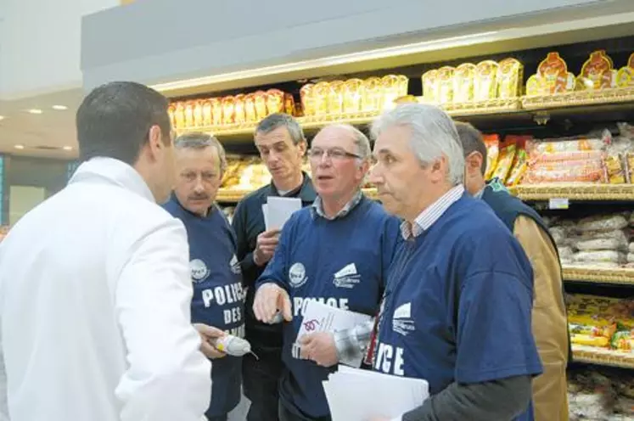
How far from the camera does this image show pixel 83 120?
1443 mm

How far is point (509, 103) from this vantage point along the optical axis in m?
3.06

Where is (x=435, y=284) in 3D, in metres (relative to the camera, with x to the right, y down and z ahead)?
(0.27, 0.17, 1.43)

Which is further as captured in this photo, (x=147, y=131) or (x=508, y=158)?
(x=508, y=158)

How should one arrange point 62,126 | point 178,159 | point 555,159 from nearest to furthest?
point 178,159, point 555,159, point 62,126

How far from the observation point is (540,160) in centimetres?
311

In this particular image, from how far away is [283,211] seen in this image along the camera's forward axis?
2693 millimetres

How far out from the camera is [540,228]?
82.0 inches

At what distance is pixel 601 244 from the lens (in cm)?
301

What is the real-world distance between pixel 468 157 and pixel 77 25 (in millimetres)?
6867

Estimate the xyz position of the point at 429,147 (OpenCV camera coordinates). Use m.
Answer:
(0.27, -0.15, 1.53)

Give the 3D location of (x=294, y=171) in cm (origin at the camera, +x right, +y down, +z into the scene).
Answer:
(-11, -18, 296)

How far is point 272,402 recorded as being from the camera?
2.76 metres

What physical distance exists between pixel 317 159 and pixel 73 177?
1100 mm

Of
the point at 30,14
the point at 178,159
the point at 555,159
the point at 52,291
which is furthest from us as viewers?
the point at 30,14

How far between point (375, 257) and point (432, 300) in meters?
0.76

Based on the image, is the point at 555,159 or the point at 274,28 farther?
the point at 274,28

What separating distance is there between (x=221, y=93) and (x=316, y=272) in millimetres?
2805

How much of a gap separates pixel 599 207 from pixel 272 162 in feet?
5.77

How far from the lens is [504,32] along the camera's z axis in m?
2.94

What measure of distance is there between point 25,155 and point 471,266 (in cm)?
1591

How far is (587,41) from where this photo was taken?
3.29 m

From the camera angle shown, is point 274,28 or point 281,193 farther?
point 274,28
